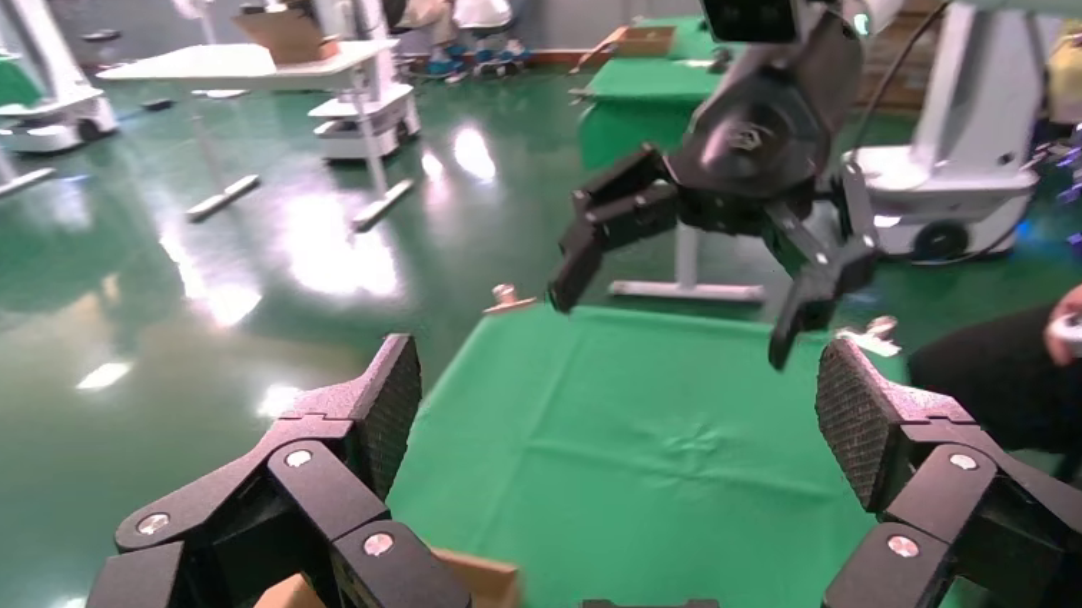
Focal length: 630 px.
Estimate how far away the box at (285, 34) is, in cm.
242.3
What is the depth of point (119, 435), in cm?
190.7
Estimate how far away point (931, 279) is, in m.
2.157
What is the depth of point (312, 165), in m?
3.606
